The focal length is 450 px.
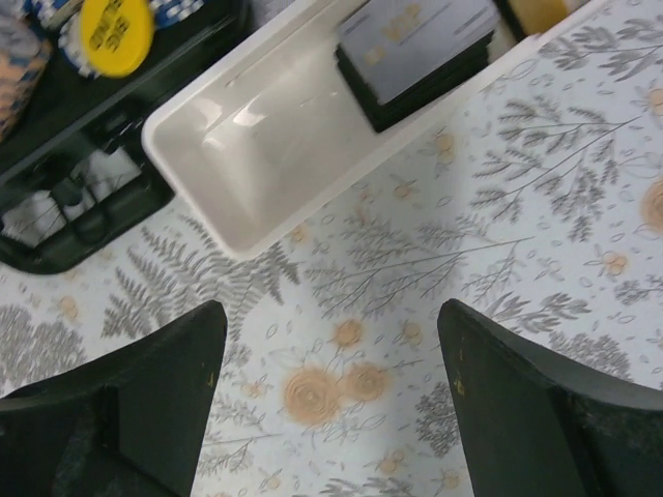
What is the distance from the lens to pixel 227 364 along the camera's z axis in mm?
330

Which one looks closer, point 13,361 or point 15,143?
point 15,143

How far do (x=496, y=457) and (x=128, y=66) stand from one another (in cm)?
25.7

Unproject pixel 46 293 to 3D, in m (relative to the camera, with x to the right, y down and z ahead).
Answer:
(-0.214, 0.034, 0.334)

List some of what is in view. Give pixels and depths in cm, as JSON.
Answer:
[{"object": "white tray", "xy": [242, 154], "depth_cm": 30.7}]

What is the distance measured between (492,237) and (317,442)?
0.20 m

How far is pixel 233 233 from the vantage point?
270 mm

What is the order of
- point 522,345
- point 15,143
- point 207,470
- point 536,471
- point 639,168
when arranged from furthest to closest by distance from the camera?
point 207,470 > point 639,168 > point 15,143 > point 522,345 > point 536,471

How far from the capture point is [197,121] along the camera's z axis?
0.28m

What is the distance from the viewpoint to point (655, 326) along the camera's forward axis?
0.30 m

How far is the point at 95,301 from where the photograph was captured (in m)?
0.33

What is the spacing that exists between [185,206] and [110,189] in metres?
0.05

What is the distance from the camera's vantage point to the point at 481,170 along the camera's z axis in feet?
0.98

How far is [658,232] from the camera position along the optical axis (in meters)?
0.30

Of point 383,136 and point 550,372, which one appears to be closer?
point 550,372

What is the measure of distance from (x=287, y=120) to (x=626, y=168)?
0.742 feet

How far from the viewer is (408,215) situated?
308mm

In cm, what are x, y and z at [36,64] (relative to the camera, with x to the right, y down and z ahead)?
(-16.1, -10.0, 24.3)
